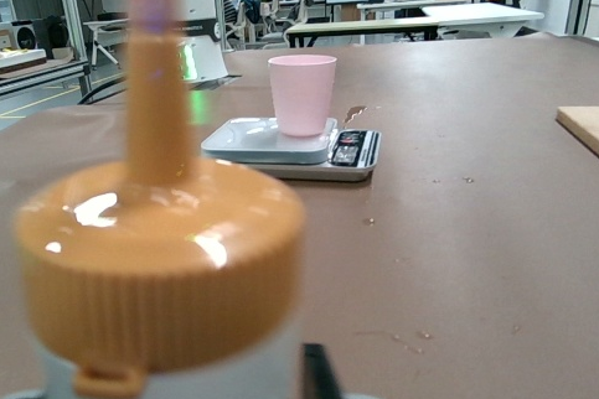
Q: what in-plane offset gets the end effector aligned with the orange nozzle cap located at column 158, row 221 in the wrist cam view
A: left 0.5 cm, then up 6.1 cm
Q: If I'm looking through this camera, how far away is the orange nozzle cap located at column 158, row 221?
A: 9.2 cm
